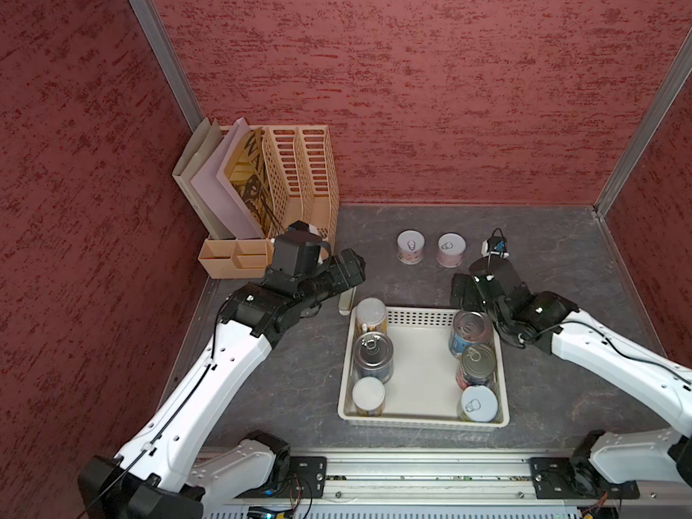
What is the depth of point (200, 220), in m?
0.98
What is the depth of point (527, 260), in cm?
110.7
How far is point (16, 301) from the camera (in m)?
0.56
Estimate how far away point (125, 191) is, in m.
0.77
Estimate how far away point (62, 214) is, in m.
0.63
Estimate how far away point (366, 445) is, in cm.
79.4
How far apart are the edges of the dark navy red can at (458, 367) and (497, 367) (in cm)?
8.1
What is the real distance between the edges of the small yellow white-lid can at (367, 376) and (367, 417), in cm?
7.9
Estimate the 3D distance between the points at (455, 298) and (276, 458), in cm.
41.9
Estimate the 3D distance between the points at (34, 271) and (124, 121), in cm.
34.4
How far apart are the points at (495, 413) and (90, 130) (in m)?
0.93
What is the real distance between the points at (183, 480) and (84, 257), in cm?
47.7
